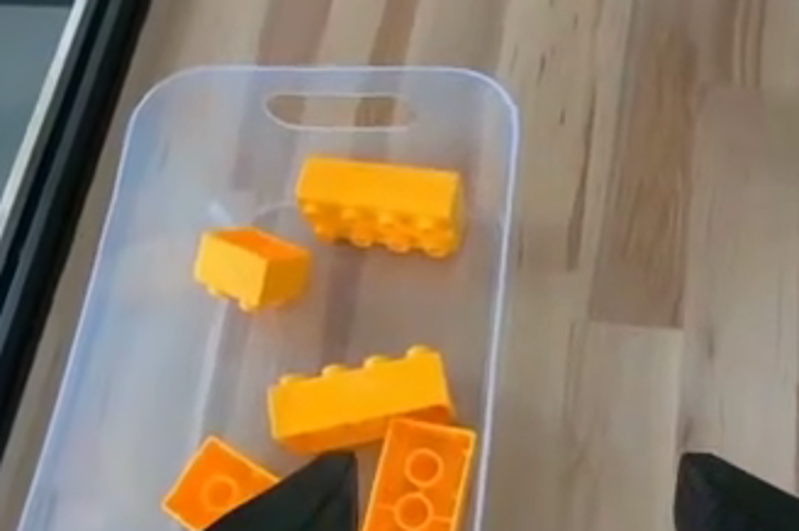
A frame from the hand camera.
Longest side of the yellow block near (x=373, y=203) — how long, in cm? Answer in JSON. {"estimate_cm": 6.7}
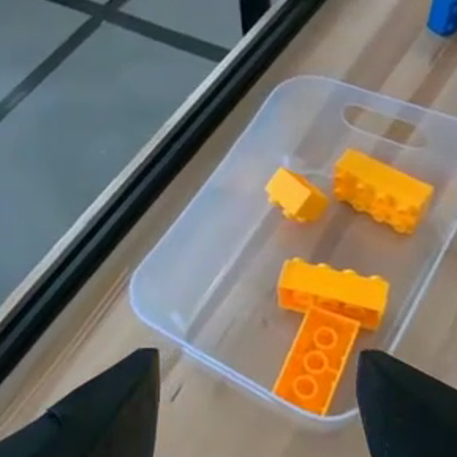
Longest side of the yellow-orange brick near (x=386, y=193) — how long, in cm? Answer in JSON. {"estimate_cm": 6.6}
